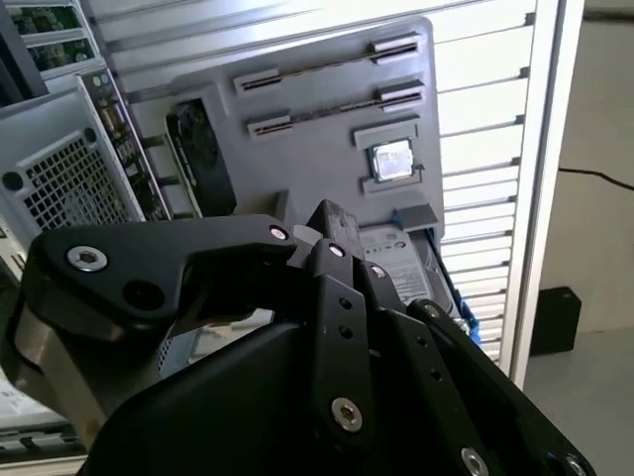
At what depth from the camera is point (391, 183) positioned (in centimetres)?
35.8

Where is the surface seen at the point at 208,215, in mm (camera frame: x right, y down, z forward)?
(-83, -17, 303)

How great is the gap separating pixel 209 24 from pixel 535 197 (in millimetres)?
339

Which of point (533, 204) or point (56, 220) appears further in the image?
point (533, 204)

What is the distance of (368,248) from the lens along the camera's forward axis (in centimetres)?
35.7

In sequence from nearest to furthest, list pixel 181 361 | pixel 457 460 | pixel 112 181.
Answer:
pixel 457 460, pixel 112 181, pixel 181 361

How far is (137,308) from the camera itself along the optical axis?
0.066m

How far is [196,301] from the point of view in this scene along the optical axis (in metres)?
0.094

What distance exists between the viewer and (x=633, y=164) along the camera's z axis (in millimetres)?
1213

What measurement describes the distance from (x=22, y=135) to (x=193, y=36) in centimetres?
15.2

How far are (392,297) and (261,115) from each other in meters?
0.258

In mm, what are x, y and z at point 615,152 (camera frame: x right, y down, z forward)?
(922, -261, 1193)

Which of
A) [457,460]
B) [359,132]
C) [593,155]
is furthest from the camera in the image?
[593,155]

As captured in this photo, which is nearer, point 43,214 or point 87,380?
point 87,380

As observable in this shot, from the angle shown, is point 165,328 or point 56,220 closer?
point 165,328

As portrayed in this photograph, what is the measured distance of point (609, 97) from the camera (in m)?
1.111

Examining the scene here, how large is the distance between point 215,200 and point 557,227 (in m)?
1.348

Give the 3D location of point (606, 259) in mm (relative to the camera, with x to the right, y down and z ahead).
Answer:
(1037, 79, 1383)

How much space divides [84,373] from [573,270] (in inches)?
65.32

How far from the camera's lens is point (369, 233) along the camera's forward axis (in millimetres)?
374

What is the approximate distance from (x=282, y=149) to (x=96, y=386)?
304 mm

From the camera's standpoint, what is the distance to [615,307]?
1498 mm

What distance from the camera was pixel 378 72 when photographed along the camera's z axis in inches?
12.47
